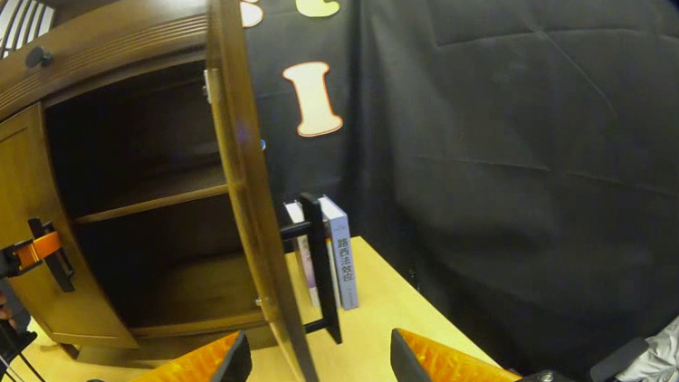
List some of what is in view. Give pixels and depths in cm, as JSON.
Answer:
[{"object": "light tabletop", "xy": [369, 363], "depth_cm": 39.6}]

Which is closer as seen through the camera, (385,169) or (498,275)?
(498,275)

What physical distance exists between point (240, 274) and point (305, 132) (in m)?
0.554

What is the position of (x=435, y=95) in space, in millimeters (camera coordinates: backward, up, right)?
(-761, 312, 277)

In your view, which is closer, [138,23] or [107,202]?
[138,23]

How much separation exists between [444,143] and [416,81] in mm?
234

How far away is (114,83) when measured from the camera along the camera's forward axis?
30.0 centimetres

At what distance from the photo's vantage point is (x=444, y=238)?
0.821 meters

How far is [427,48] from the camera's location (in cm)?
73.2

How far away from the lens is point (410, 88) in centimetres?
83.0

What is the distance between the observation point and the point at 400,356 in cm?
11.7

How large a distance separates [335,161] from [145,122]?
61.5 cm

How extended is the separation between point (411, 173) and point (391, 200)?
16.9 cm

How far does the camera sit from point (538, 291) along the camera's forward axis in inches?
21.61

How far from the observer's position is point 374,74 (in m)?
0.948

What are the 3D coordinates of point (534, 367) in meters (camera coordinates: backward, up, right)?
(-0.517, -0.534, 0.561)

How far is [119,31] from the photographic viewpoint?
256 millimetres
